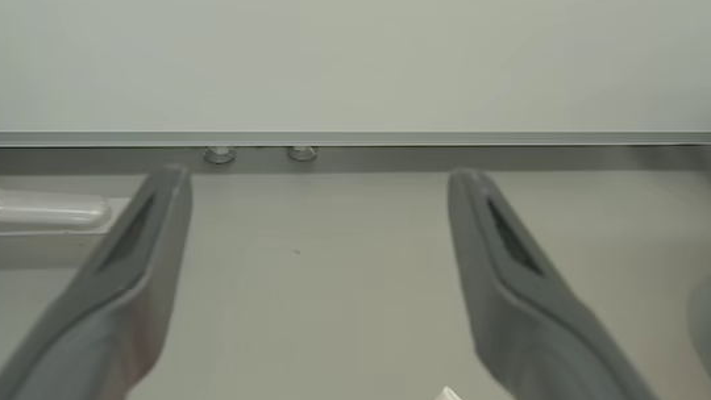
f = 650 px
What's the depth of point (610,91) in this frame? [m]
0.760 m

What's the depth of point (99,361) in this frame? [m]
0.073 m

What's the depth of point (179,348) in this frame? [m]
0.593 m

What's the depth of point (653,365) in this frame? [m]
0.654 m

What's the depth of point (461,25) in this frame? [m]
0.663 m

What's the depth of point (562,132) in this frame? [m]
0.791 m

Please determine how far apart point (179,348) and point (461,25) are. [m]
0.426 m

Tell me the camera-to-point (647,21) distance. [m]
0.700 m

